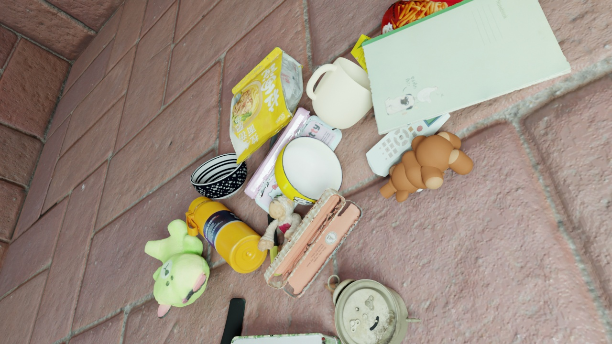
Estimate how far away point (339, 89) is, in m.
0.707
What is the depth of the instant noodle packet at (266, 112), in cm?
90.3
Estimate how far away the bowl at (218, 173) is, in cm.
94.4
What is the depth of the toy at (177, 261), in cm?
90.6
